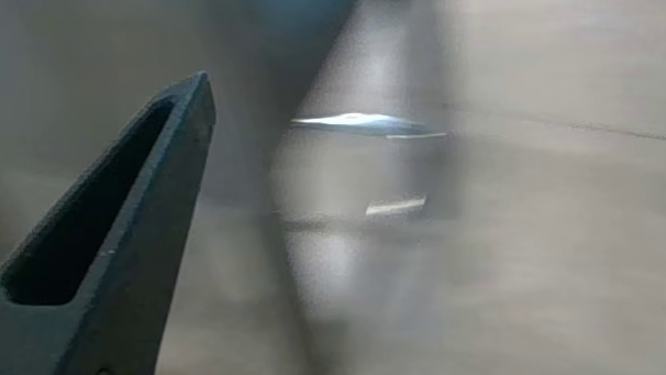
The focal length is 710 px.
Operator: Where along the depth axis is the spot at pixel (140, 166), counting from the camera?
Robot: 3.8 in
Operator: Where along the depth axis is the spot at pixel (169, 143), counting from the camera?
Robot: 3.9 in
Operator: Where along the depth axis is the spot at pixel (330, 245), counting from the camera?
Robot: 43.5 in
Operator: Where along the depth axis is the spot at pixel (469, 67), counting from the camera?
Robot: 50.9 in
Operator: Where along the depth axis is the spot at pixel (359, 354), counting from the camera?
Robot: 38.8 in
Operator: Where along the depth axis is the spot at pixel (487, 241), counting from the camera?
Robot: 41.8 in
